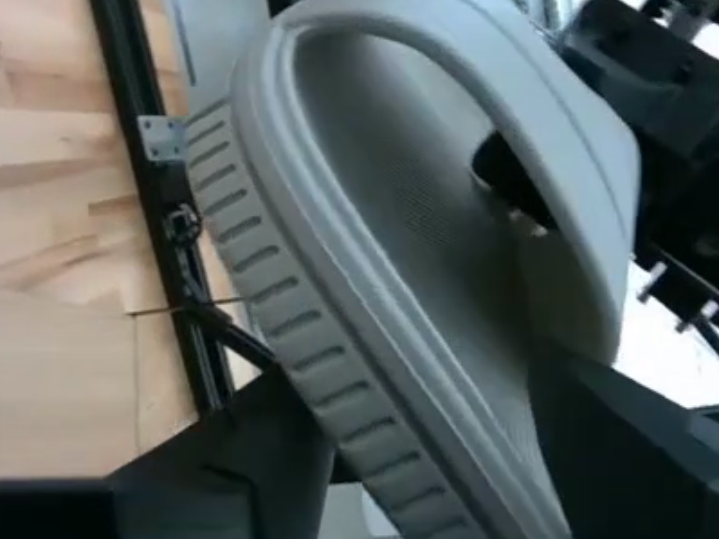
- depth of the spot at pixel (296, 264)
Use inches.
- roughly 3.3 in
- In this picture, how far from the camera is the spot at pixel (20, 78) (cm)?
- roughly 49.8 cm
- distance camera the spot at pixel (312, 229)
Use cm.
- roughly 8.2 cm
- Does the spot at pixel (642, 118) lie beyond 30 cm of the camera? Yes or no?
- no
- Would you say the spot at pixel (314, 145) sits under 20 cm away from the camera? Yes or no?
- yes
